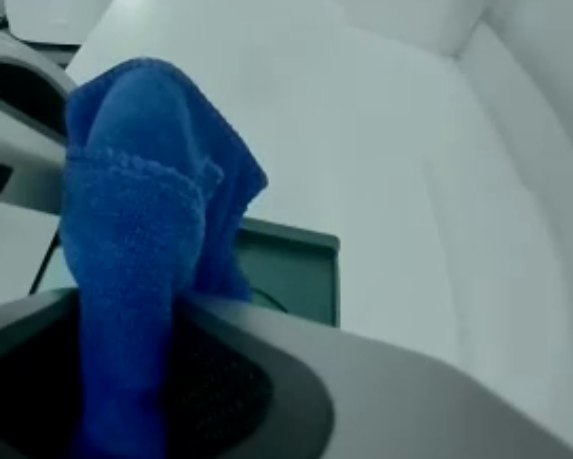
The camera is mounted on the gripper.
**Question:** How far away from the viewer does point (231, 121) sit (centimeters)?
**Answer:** 29.9 centimeters

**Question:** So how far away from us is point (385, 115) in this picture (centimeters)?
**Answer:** 38.7 centimeters

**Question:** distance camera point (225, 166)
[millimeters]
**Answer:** 111 millimeters

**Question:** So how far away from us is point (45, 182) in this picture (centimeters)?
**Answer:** 10.0 centimeters

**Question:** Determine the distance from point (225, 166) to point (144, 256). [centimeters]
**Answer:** 4.5 centimeters

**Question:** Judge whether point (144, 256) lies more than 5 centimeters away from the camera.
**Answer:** Yes

